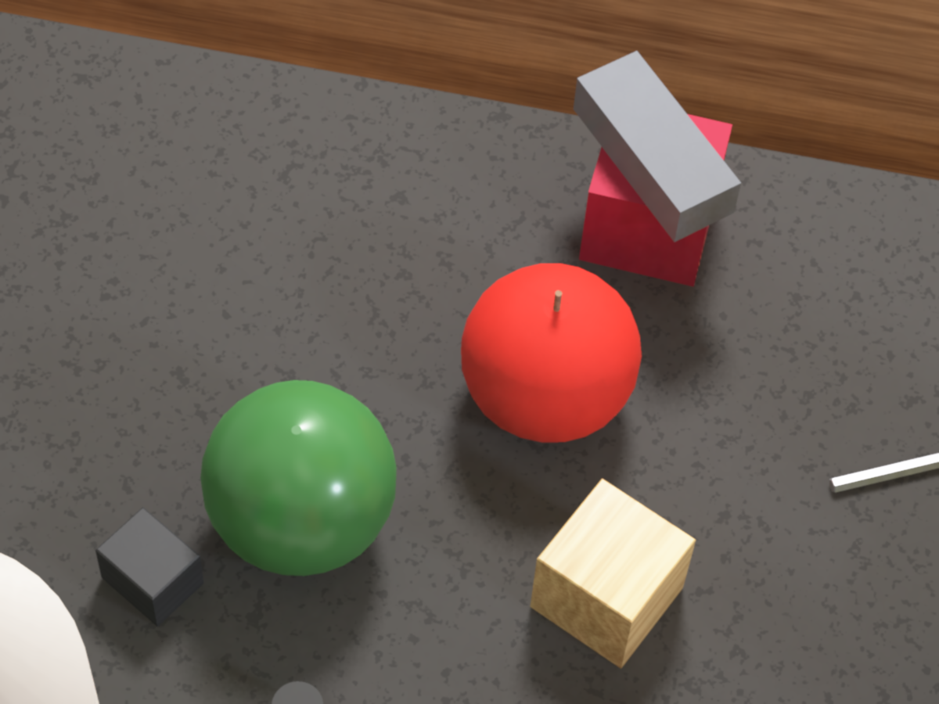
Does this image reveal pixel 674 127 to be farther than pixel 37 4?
No

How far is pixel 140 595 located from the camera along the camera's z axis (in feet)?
2.656

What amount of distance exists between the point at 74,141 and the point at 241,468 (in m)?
0.205

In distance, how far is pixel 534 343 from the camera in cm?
82.1

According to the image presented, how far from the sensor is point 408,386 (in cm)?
87.7

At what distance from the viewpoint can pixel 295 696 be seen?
788 millimetres

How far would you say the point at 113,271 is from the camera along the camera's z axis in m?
0.899

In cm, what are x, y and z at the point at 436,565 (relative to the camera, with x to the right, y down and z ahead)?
(-1.2, 7.7, 83.9)

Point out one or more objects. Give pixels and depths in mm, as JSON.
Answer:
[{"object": "cube", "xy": [611, 572], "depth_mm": 796}]

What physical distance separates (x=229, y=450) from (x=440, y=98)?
0.718 feet

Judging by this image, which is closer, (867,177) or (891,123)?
(867,177)

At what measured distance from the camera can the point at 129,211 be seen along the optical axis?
913 mm

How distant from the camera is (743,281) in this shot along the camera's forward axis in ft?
2.977

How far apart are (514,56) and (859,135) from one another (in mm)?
178

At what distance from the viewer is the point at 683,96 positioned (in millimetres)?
1174

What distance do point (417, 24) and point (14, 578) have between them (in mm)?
652

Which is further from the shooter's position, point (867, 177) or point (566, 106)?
point (566, 106)

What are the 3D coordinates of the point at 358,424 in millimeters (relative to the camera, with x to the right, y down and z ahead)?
(-38, 25, 798)
